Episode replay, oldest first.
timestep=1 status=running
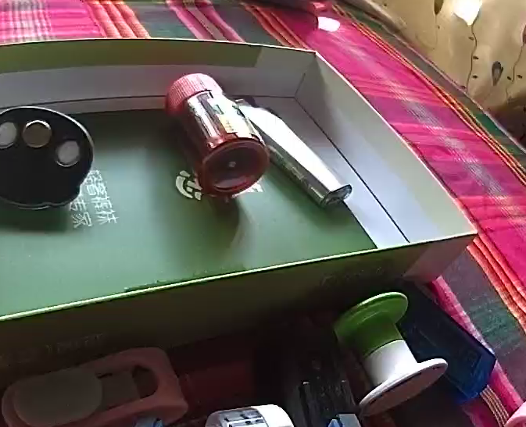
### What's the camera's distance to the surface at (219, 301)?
Estimated at 136 mm.

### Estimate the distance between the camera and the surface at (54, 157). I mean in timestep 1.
Around 170 mm.

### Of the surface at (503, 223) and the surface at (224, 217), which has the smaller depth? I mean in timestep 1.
Should be the surface at (224, 217).

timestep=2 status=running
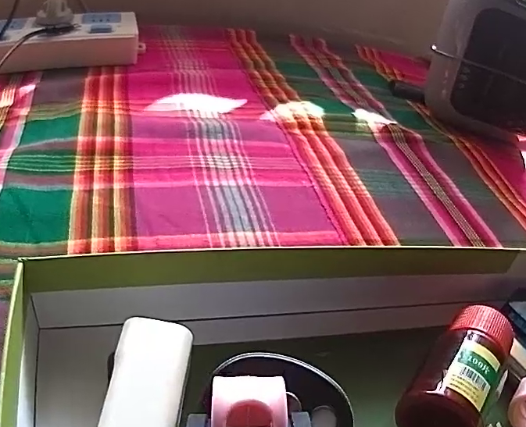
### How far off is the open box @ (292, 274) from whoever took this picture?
I'd estimate 171 mm.

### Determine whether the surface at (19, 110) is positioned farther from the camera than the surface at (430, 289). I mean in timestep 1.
No.

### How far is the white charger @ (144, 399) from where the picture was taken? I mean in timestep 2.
About 110 mm from the camera.

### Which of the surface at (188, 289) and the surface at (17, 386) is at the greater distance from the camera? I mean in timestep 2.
The more distant is the surface at (188, 289).

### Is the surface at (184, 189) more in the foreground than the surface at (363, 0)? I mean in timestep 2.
Yes.

